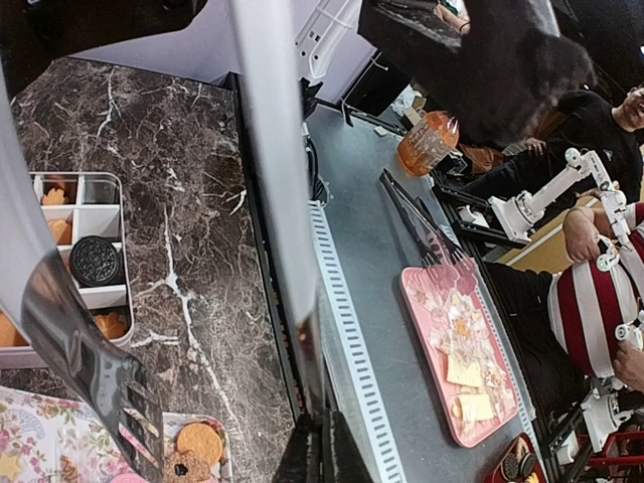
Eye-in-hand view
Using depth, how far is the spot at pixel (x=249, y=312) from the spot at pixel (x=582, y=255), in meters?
Approx. 0.893 meters
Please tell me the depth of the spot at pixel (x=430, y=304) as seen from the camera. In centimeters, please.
Approx. 54.3 centimeters
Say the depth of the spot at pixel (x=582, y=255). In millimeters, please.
Approx. 752 millimeters
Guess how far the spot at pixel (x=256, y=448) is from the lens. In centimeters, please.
Approx. 29.5 centimeters
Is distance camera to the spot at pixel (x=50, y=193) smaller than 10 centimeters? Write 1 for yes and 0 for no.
0
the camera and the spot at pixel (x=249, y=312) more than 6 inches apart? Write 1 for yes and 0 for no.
1
